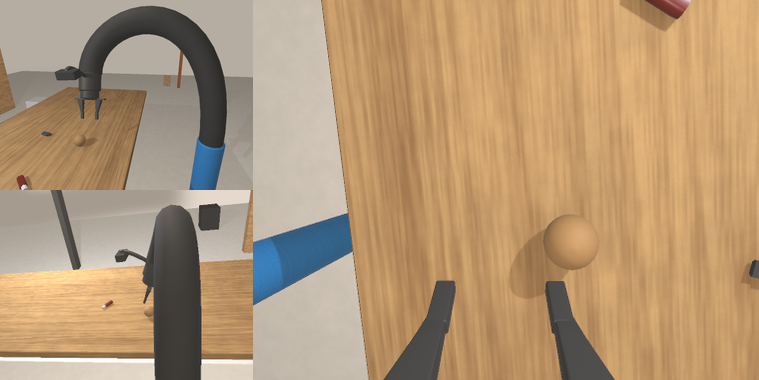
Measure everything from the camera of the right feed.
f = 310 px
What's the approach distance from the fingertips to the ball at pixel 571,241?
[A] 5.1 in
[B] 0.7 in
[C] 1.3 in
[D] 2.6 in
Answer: [D] 2.6 in
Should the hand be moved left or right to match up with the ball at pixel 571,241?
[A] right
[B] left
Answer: [A] right
